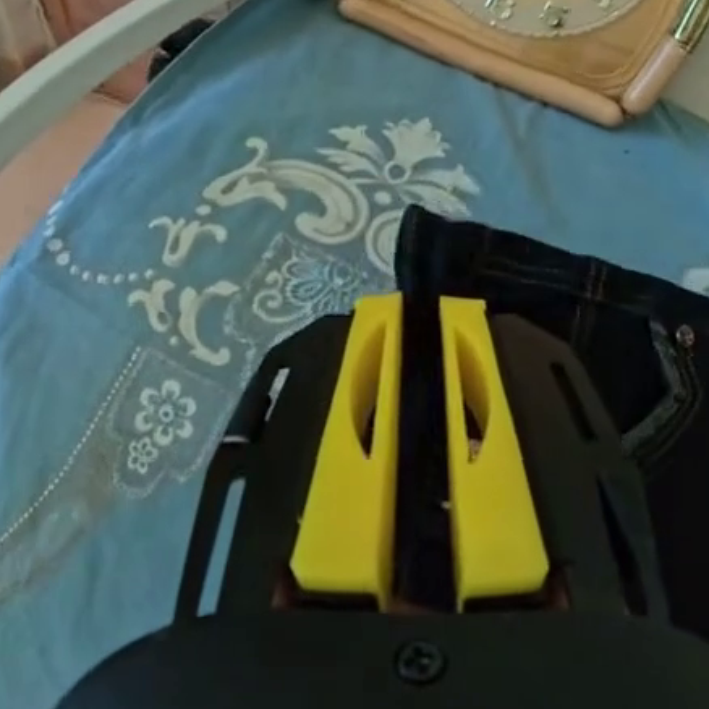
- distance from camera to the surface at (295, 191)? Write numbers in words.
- Twenty-nine centimetres.
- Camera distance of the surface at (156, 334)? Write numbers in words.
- Twenty-four centimetres.
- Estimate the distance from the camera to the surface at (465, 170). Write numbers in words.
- Thirty-one centimetres.
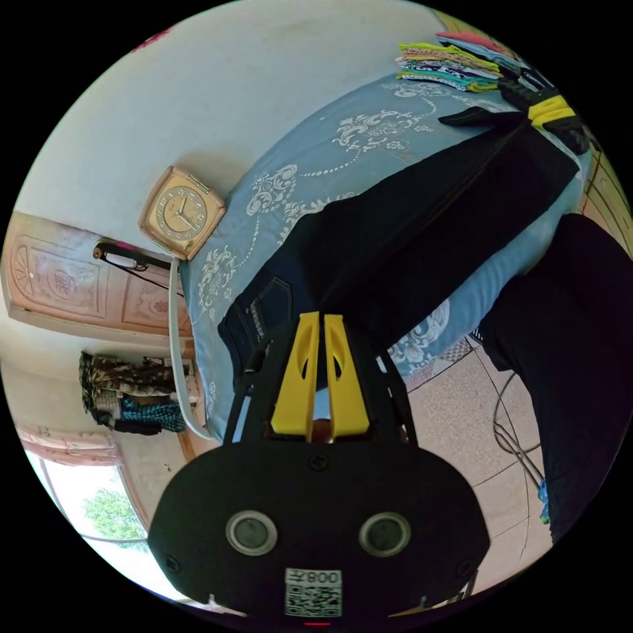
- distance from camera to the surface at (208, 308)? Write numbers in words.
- Fifty-six centimetres.
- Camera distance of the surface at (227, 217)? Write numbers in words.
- Sixty-one centimetres.
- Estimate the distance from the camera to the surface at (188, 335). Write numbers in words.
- One hundred fifty-one centimetres.
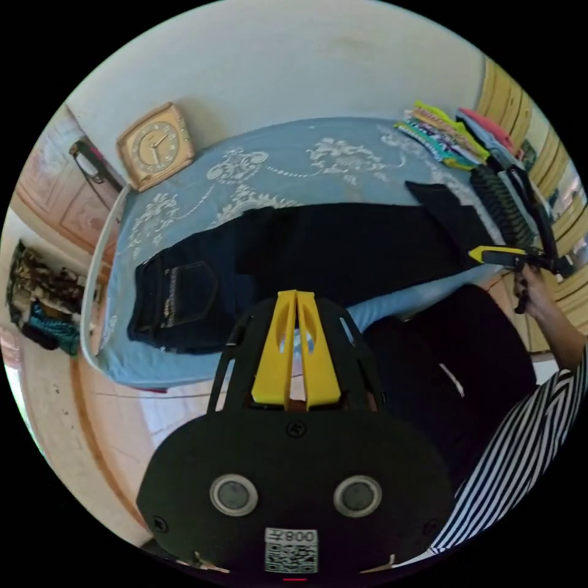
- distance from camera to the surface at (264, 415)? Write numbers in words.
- Five centimetres.
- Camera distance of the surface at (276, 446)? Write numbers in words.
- Four centimetres.
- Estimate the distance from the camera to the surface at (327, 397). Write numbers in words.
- Six centimetres.
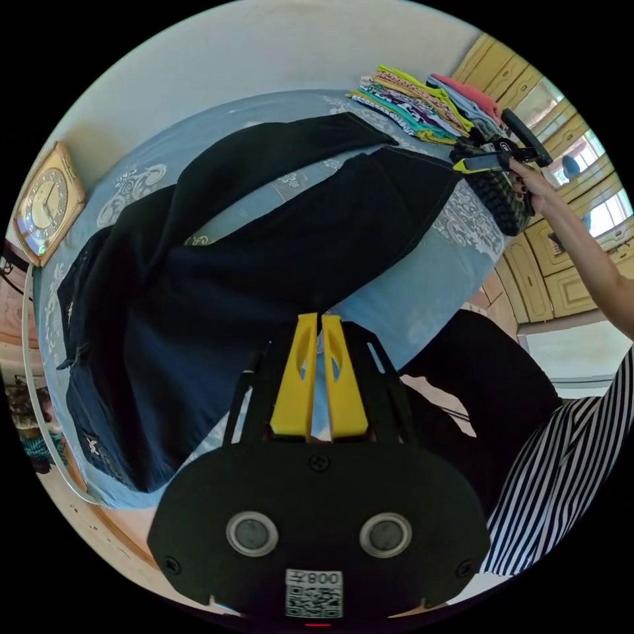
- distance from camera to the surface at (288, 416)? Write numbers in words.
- Six centimetres.
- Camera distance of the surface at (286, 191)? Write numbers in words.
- Twenty-six centimetres.
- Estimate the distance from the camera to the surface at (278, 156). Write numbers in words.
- Twenty-six centimetres.
